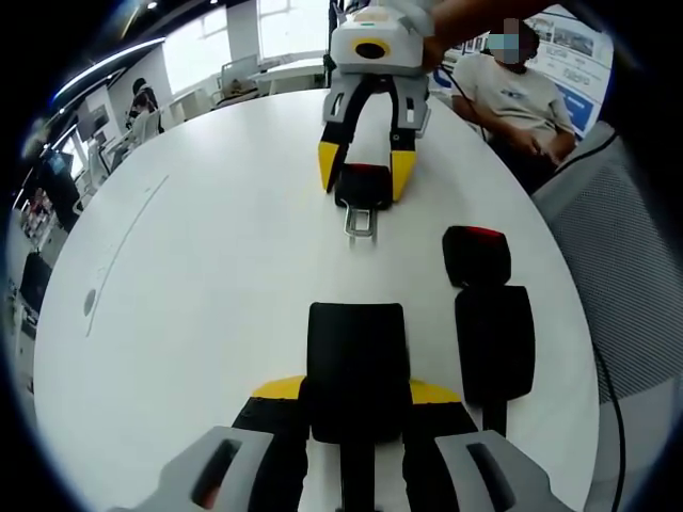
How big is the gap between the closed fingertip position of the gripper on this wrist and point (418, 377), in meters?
0.04

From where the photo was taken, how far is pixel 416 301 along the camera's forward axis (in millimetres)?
151

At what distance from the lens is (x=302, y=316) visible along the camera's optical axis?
5.70 inches

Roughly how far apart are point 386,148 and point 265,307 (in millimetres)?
249

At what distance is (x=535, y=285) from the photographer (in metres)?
0.16

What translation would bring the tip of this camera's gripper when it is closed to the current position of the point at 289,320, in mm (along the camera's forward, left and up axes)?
(27, 45, 28)

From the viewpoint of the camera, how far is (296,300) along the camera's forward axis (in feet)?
0.49

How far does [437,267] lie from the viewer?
16.6 centimetres

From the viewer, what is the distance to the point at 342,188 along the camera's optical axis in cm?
18.8

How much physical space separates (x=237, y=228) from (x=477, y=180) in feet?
0.92

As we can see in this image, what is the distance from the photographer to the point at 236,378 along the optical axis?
0.394 feet

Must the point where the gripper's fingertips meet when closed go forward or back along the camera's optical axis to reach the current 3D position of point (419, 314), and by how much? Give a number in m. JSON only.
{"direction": "forward", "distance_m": 0.031}

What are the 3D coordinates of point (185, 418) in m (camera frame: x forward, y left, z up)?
(0.099, 0.116, -0.099)

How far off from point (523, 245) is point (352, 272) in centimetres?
17.9

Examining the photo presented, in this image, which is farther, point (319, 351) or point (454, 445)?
point (319, 351)

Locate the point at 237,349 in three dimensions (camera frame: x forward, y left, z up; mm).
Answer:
(131, 77, -49)

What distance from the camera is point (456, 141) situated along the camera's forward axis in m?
0.30

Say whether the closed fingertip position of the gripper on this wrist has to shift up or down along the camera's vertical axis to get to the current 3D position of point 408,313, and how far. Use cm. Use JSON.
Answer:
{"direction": "up", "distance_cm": 3.3}

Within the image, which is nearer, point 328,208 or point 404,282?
point 404,282

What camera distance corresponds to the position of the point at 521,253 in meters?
0.18

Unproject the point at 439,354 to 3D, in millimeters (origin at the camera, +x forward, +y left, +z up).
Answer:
(131, -55, -51)

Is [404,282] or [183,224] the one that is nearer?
[404,282]

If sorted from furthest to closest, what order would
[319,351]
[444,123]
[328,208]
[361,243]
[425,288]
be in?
[444,123] → [328,208] → [361,243] → [425,288] → [319,351]

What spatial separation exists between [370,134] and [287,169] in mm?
144

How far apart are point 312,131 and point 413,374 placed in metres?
0.35

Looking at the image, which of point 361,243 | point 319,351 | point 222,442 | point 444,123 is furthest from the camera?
point 444,123

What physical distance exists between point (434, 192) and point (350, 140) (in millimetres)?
103
